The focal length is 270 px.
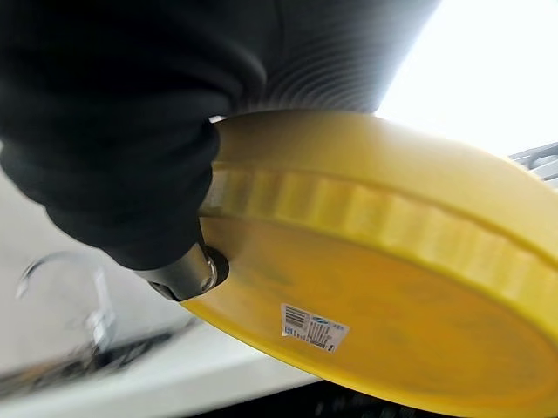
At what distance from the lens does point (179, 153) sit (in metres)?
0.06

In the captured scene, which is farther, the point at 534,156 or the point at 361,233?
the point at 534,156

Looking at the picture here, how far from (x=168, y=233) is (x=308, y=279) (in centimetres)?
6.6

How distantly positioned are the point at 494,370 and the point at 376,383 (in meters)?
0.10

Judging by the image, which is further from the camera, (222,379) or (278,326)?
(222,379)

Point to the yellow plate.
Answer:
(375, 288)

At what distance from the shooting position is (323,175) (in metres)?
0.07

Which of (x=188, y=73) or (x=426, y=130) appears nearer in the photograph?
(x=188, y=73)

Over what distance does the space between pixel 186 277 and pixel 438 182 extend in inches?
3.22

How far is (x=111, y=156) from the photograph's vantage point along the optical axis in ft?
0.17

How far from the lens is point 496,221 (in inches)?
2.57

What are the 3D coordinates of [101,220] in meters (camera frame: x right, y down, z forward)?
(-0.037, 0.000, 0.063)

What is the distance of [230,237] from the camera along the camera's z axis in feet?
0.36

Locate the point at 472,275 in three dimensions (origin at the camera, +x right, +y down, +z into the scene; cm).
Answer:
(5.0, 1.3, 6.5)

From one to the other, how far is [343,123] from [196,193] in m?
0.04

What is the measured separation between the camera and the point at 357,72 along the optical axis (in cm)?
7.0

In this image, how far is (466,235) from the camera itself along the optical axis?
6.5cm

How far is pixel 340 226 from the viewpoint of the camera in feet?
0.23
